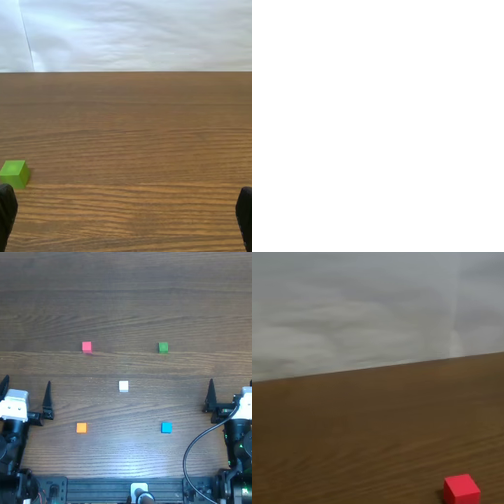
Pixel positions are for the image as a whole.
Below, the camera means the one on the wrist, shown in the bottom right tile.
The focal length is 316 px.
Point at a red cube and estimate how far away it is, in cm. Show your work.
Location: (462, 494)
Edge pixels: (444, 494), (480, 494)
Span in the image = 480 - 444 = 36 px
Real span ≈ 3.4 cm
Depth = focal length * real span / span in the image = 316 * 3.4 / 36 = 29.8 cm
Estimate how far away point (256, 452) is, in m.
0.429
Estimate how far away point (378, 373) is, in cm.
62.2
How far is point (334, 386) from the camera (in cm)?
58.6
